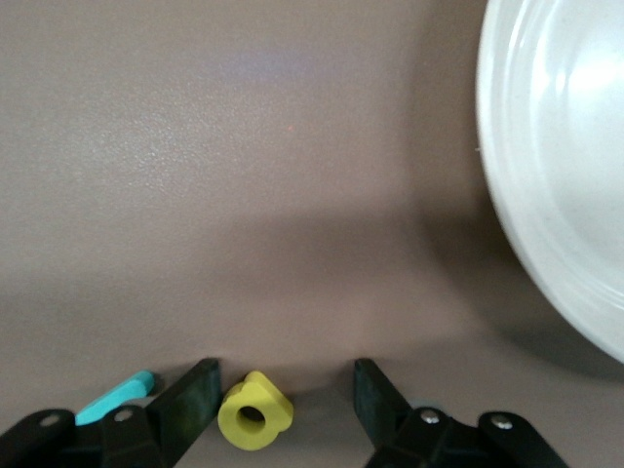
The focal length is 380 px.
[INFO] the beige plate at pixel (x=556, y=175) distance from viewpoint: 13.1 centimetres.
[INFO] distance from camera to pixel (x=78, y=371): 14.7 centimetres.
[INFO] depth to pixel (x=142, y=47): 13.3 centimetres.
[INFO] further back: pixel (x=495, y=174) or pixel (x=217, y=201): Pixel (x=217, y=201).
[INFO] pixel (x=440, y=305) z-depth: 14.2 centimetres.
